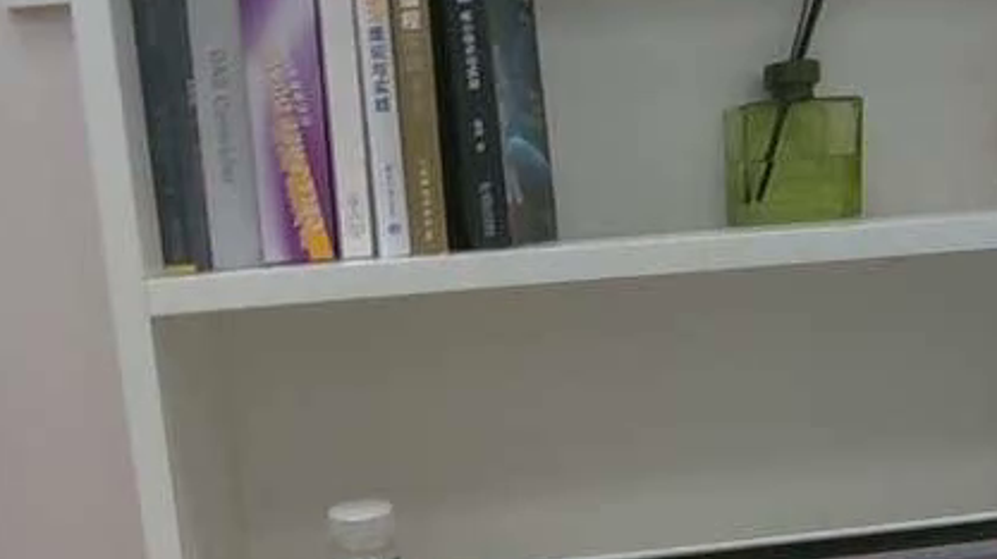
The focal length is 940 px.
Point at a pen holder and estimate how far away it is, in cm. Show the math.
Pixel: (790, 144)
Opposite edges: (725, 143), (861, 143)
Apparent size = 861 - 725 = 136 px
Real size ≈ 9.8 cm
Distance from the camera = focal length * real size / apparent size = 940 * 9.8 / 136 = 67.7 cm
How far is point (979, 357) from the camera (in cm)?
76.8
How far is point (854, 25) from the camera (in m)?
0.710
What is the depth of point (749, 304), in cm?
74.0
